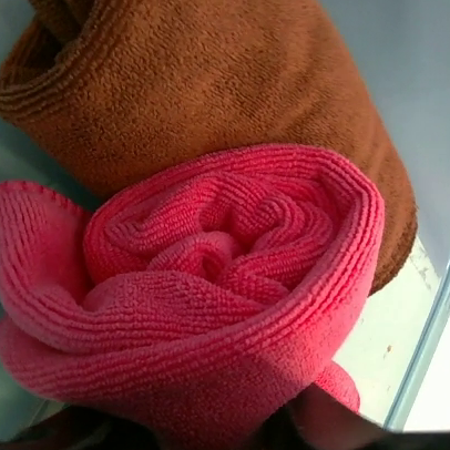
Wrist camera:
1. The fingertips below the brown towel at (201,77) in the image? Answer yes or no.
Yes.
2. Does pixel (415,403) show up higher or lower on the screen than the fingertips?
Lower.
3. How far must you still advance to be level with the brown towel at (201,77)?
Approximately 0.8 in.
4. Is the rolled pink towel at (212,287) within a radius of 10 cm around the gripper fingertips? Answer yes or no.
Yes.
